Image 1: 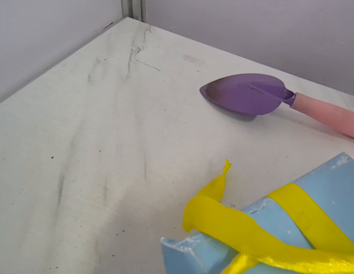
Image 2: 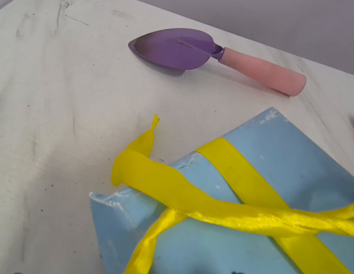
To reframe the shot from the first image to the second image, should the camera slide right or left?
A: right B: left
A

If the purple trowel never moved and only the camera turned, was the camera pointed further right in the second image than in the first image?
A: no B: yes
B

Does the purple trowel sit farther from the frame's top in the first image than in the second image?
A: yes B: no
A

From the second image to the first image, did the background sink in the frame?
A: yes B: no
A

